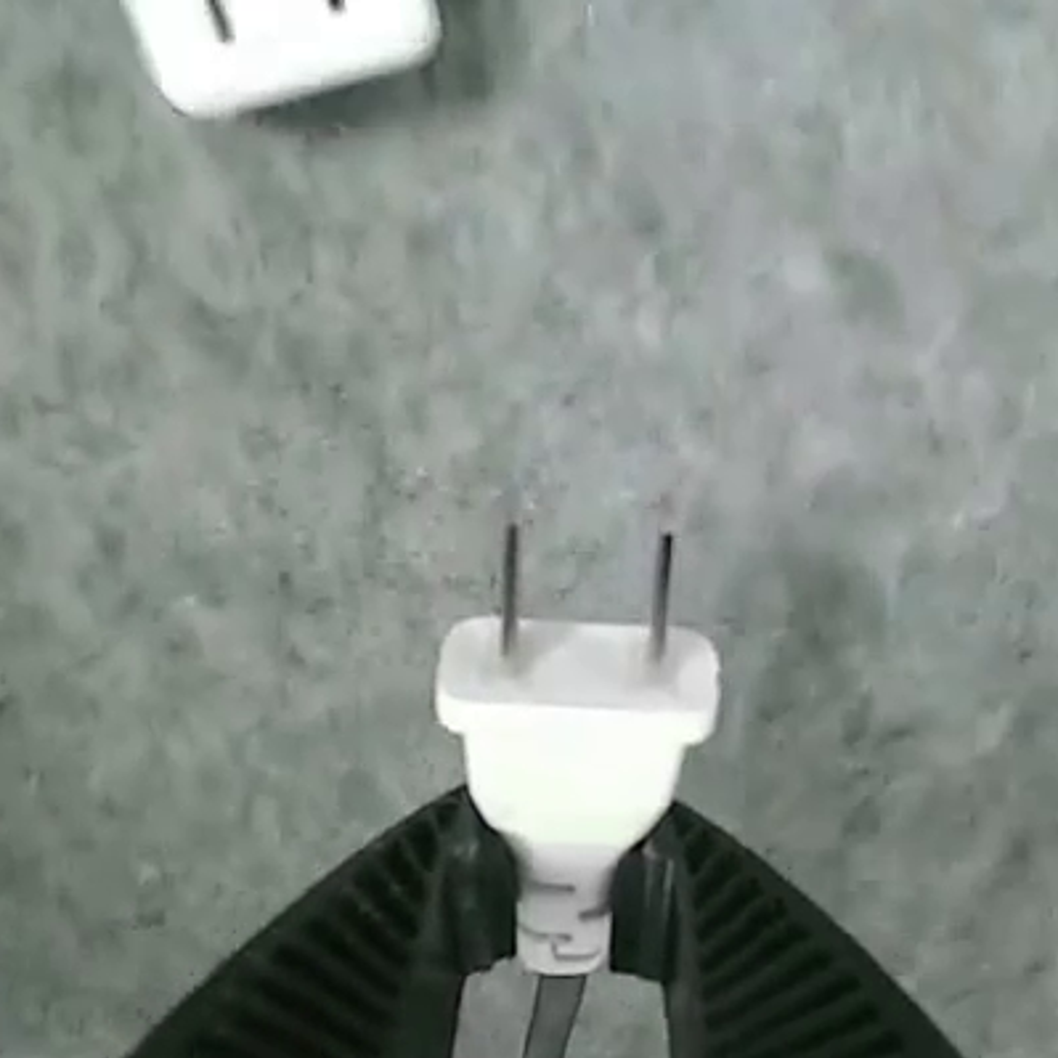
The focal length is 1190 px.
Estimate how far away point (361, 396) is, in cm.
16.1
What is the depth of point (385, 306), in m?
0.16
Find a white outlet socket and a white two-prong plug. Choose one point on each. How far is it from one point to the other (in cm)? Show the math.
White outlet socket: at (285, 41), depth ≈ 12.6 cm
White two-prong plug: at (571, 711), depth ≈ 11.1 cm
Gap across the image ≈ 7.6 cm
Depth gap = 12.6 - 11.1 = 1.5 cm
Total distance = √(gap across the image² + depth gap²) = √(7.6² + 1.5²) = 7.7 cm
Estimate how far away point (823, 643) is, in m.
0.18
